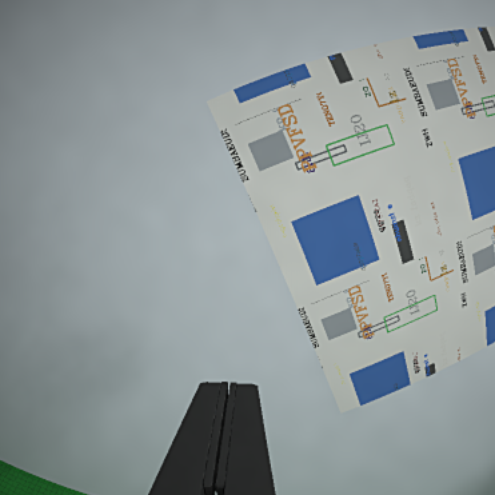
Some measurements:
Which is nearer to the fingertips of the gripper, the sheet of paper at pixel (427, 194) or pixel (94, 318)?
Closest is pixel (94, 318).
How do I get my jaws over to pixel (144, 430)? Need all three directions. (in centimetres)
Approximately 7.7 centimetres left, 10.3 centimetres down and 7.8 centimetres forward.
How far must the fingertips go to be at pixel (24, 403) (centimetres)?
Around 22.1 centimetres to pixel (24, 403).
